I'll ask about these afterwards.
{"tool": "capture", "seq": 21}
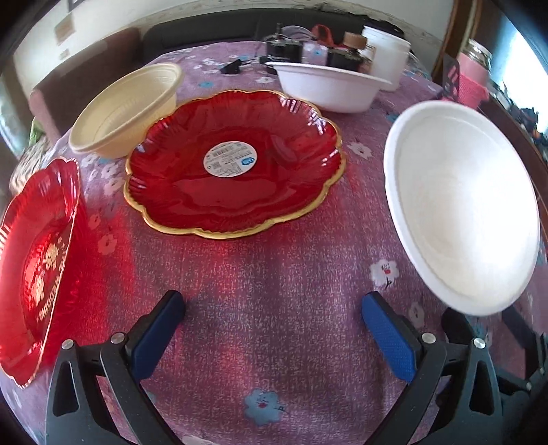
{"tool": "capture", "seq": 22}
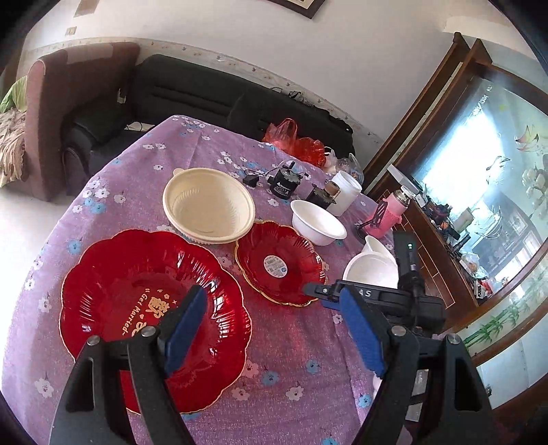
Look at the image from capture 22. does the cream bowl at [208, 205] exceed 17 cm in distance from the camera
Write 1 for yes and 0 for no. 1
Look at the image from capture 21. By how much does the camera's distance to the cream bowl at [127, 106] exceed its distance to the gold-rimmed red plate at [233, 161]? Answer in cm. 3.2
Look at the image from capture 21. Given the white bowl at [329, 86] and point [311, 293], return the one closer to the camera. point [311, 293]
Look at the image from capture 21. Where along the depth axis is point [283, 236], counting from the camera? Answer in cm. 13.0
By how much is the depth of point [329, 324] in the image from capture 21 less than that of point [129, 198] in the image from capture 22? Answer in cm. 17.4
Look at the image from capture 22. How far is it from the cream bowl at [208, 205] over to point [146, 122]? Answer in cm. 128.8
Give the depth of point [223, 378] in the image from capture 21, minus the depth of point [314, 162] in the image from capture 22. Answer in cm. -121.4
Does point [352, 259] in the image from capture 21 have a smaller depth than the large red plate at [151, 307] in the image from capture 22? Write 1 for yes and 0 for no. 1
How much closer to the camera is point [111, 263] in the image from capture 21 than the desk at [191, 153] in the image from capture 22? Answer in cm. 34.3
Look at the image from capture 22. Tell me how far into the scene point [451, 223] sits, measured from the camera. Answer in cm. 98.3
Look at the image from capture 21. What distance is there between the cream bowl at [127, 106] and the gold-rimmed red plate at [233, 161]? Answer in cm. 19.6
